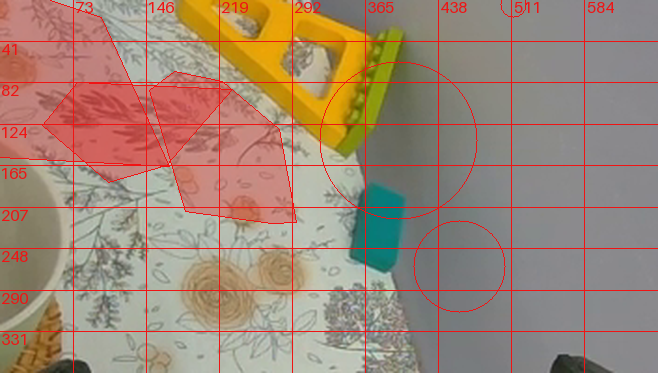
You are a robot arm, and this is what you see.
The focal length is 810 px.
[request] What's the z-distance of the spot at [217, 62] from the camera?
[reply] 49.7 cm
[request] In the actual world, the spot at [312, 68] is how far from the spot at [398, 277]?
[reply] 14.5 cm
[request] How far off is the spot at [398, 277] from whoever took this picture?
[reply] 52.0 cm
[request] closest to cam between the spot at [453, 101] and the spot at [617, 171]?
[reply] The spot at [617, 171]
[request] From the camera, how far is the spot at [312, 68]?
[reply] 53.0 cm
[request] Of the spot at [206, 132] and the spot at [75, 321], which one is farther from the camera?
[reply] The spot at [206, 132]
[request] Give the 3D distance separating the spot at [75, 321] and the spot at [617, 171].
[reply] 26.7 cm
